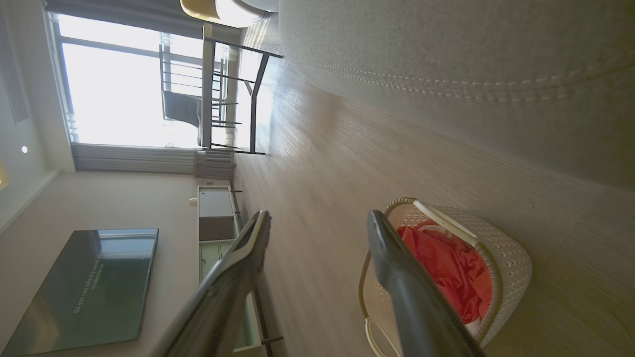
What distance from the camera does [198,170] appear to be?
122.26 inches

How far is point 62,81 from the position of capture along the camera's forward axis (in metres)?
2.70

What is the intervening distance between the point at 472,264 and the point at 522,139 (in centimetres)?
30.0

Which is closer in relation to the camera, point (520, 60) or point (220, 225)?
point (520, 60)

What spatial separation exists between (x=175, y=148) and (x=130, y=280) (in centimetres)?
175.2

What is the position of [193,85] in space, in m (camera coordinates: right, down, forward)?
(-1.563, -1.156, 3.067)

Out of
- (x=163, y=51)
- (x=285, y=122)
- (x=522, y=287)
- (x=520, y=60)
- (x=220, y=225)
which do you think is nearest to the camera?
(x=520, y=60)

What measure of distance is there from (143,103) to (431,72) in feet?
12.24

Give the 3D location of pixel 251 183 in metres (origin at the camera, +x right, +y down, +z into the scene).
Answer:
(-0.597, 0.066, 2.246)

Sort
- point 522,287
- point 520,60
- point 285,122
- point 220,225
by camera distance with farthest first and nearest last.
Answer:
point 220,225
point 285,122
point 522,287
point 520,60

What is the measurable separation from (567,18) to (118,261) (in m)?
2.76

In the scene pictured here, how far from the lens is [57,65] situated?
8.599ft

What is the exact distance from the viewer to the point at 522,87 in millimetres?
130

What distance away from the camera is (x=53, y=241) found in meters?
2.08

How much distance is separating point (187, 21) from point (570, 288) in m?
3.52

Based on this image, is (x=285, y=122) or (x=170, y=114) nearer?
(x=285, y=122)

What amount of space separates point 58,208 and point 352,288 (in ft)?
10.53

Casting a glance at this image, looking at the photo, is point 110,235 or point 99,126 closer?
point 110,235

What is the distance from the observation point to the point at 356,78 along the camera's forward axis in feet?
0.86

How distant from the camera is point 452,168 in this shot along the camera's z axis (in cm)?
49.9

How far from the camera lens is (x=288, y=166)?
1.35 metres

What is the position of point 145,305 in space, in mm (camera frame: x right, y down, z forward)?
(-1274, 962, 1770)

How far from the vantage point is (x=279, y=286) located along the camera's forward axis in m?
1.56
